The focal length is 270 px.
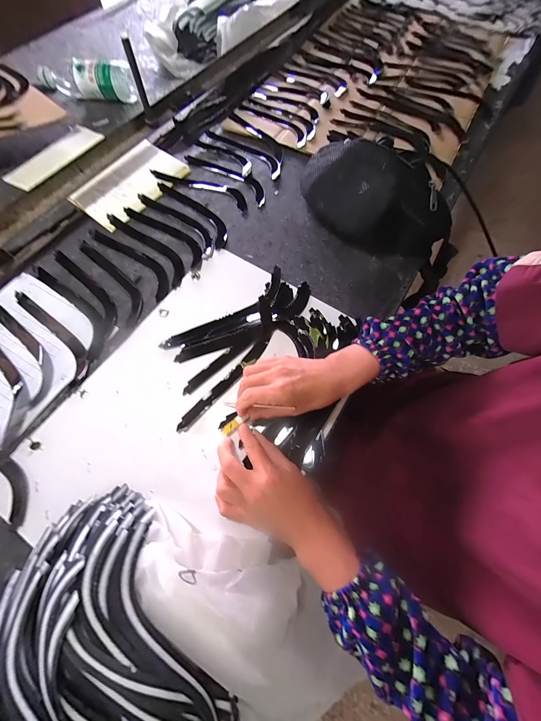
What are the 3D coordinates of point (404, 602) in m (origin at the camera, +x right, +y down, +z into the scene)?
(0.130, 0.234, 0.262)

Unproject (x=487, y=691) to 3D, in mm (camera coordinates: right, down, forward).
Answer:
(179, 274, 224)

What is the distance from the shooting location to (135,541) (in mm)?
279

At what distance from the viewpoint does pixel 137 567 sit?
267mm

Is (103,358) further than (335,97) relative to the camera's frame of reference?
No

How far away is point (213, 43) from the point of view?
747 millimetres

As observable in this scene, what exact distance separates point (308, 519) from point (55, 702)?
259 mm

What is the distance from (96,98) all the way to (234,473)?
950 mm

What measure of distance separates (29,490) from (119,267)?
0.347 metres

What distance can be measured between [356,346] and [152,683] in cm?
37.8

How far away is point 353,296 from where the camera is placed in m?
0.441

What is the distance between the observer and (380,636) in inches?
9.29

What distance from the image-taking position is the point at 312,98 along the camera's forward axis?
25.41 inches

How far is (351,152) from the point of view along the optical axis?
1.367ft

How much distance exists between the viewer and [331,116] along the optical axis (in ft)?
1.987

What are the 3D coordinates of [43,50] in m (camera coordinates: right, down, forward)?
(-0.697, -0.952, 0.833)

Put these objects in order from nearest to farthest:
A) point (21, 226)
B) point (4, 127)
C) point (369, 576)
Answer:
point (369, 576) < point (21, 226) < point (4, 127)

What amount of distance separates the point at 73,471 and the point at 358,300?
46.4 cm

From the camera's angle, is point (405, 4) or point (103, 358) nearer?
point (103, 358)

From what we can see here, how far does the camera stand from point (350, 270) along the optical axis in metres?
0.462

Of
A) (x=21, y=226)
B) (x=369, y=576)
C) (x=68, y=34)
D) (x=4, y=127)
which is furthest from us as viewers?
(x=68, y=34)

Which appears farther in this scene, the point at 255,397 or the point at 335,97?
the point at 335,97

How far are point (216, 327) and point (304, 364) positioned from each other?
0.517ft
